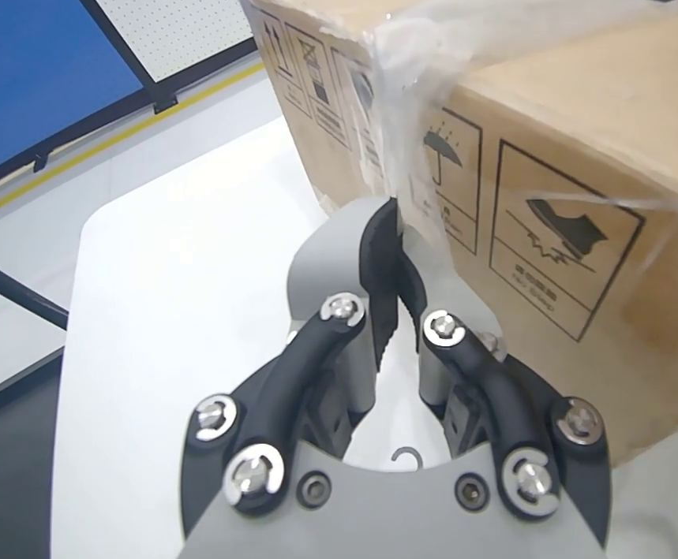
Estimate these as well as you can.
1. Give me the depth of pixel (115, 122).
219.1 cm
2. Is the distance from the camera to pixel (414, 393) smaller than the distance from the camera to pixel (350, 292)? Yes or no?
No
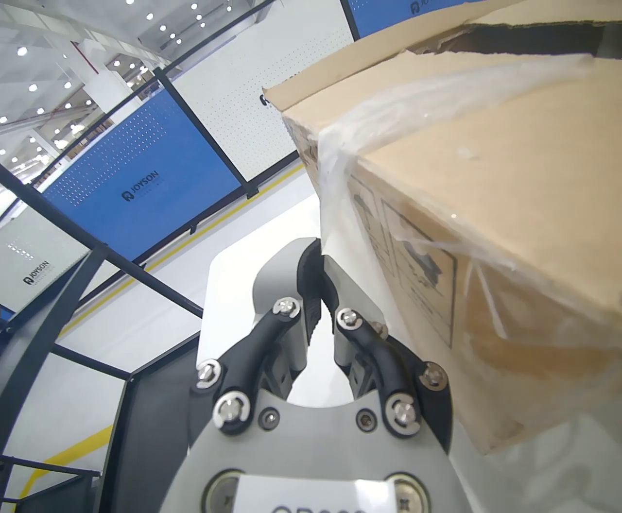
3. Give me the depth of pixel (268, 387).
7.6 cm
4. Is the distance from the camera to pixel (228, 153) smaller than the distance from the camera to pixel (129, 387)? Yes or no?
No
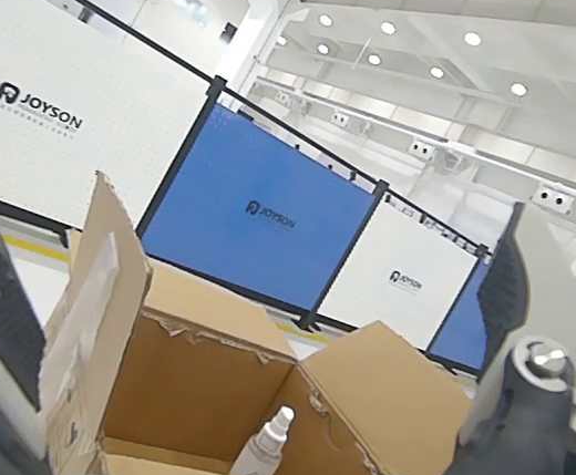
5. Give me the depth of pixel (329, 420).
60.0 cm
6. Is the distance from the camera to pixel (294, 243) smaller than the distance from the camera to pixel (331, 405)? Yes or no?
No
